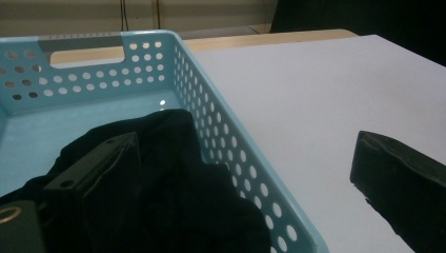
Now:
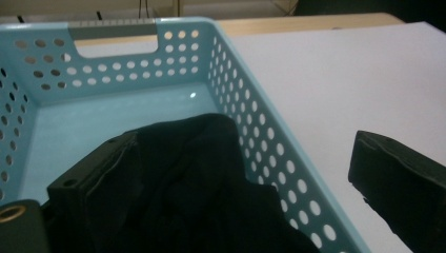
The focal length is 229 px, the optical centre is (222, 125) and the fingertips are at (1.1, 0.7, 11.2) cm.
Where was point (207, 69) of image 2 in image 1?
[173, 76]
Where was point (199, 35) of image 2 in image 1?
[162, 45]
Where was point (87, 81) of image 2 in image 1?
[58, 91]
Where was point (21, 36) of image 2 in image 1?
out of view
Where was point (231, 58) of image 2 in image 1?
[191, 65]
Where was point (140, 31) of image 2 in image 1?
[106, 42]
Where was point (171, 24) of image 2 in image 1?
[135, 36]
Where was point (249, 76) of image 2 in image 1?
[207, 80]
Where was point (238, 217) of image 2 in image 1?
[190, 191]
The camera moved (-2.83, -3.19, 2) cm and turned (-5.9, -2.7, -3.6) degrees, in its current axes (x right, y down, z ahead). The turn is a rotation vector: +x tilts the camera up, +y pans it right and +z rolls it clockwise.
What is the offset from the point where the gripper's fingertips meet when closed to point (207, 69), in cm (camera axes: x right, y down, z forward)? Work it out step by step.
Match in image 1: (173, 76)
Lens distortion: small
Without the rotation = (173, 76) rotated by (5.9, 2.7, 3.6) degrees = (187, 49)
Parallax in x = 187 − 207 = -20 px
Pixels from centre = 187 − 222 = -35 px
Depth = (focal length × move right − pixels from centre × move ahead) / parallax = (229 × (-2.83) − (-35) × 2) / (-20) = (-648.07 − (-70)) / (-20) = -578.07 / (-20) = 28.9 cm
Right of the camera = (x − centre x) × depth / focal length = (207 − 222) × 28.9 / 229 = -1.9 cm
Down from the camera = (y − centre y) × depth / focal length = (69 − 125) × 28.9 / 229 = -7.1 cm
Offset = (right, down, depth) − fingertips = (-1.9, -7.1, 28.9) − (1.1, 0.7, 11.2) = (-3.0, -7.8, 17.7) cm
Between the fingers? no
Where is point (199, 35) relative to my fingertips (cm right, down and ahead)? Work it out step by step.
Match in image 1: (162, 45)
Lens distortion: small
Without the rotation = (162, 45) rotated by (5.9, 2.7, 3.6) degrees = (177, 15)
Parallax in x = 177 − 199 = -22 px
Pixels from centre = 177 − 222 = -45 px
Depth = (focal length × move right − pixels from centre × move ahead) / parallax = (229 × (-2.83) − (-45) × 2) / (-22) = (-648.07 − (-90)) / (-22) = -558.07 / (-22) = 25.4 cm
Right of the camera = (x − centre x) × depth / focal length = (199 − 222) × 25.4 / 229 = -2.6 cm
Down from the camera = (y − centre y) × depth / focal length = (35 − 125) × 25.4 / 229 = -10.0 cm
Offset = (right, down, depth) − fingertips = (-2.6, -10.0, 25.4) − (1.1, 0.7, 11.2) = (-3.7, -10.7, 14.2) cm
Between the fingers? no
